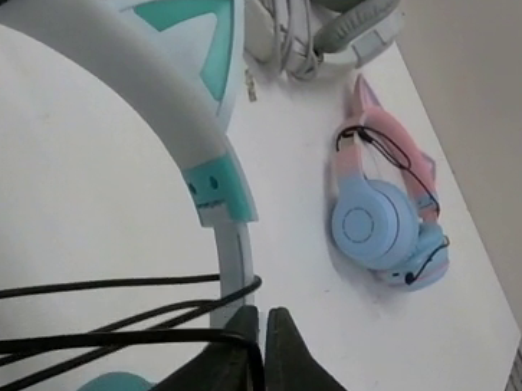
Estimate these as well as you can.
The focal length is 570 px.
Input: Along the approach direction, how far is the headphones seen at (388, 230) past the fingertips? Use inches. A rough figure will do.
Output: about 10 inches
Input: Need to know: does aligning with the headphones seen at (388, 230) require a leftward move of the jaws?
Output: nope
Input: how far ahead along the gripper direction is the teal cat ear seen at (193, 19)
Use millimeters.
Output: about 89 millimeters
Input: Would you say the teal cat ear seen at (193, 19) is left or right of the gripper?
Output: left
